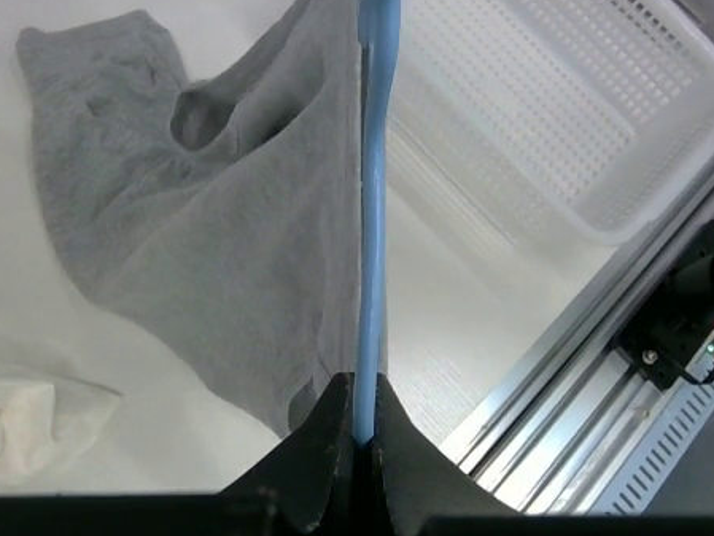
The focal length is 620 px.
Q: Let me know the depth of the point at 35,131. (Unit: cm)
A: 51.9
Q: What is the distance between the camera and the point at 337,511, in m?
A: 0.074
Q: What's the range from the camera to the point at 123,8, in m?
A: 0.578
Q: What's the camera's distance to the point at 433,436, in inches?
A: 20.1
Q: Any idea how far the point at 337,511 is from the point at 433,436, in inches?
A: 17.9
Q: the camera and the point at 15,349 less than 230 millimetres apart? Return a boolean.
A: False
